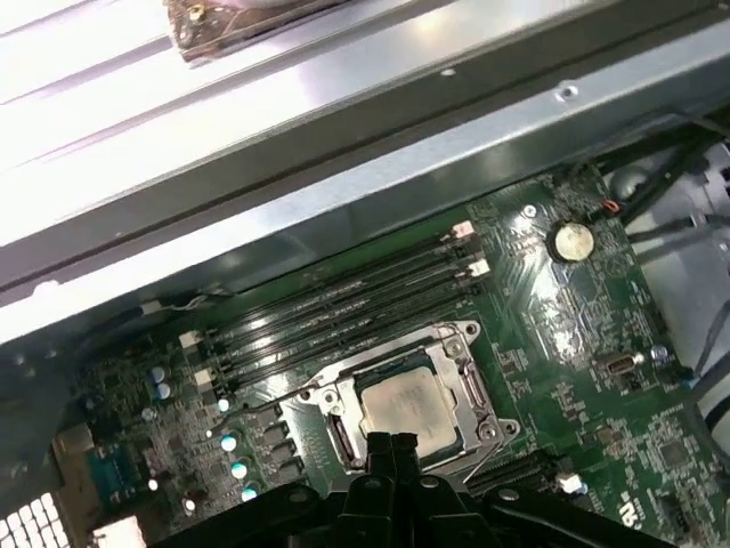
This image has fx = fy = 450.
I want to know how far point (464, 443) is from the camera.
That's 0.230m.
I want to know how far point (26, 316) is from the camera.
That's 0.094m.
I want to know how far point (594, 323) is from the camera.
That's 0.238m.
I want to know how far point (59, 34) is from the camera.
That's 0.273m.
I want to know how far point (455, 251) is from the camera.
That's 0.229m.
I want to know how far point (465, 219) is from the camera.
That's 0.240m.
